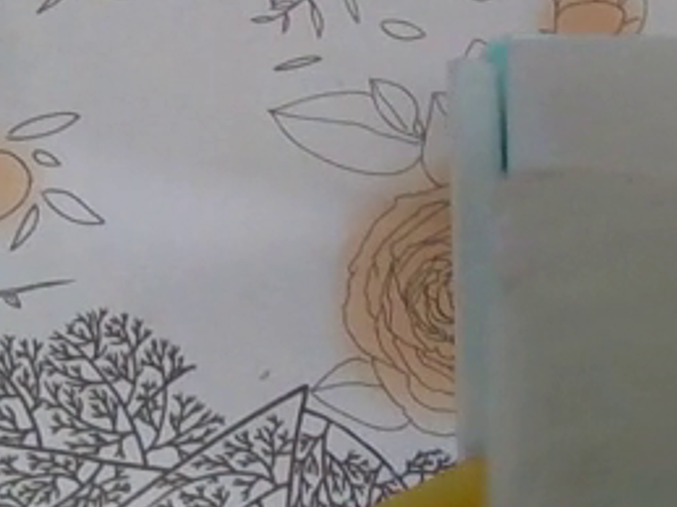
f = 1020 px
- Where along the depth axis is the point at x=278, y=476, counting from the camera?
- Roughly 16.5 cm.
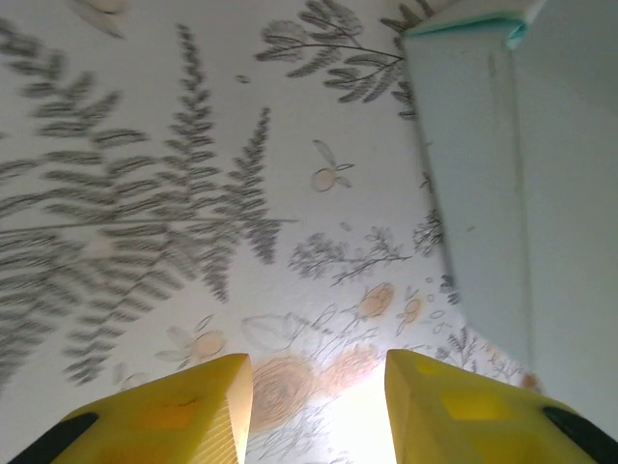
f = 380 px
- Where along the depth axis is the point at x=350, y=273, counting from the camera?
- Roughly 14.8 cm.
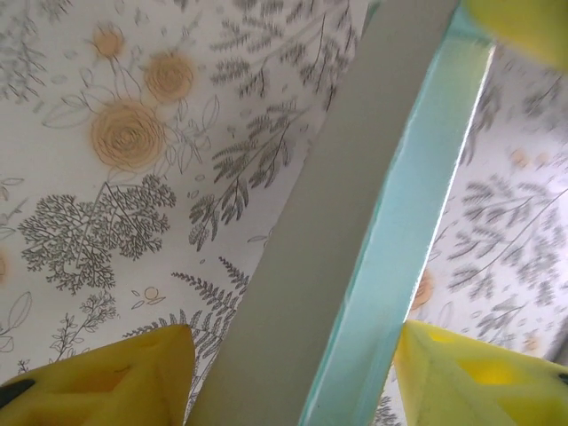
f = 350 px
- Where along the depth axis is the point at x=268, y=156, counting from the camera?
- Roughly 21.1 cm.
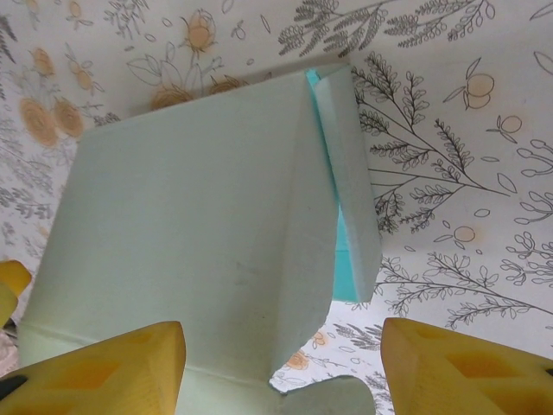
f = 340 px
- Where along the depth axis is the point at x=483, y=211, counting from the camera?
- Roughly 15.5 cm.
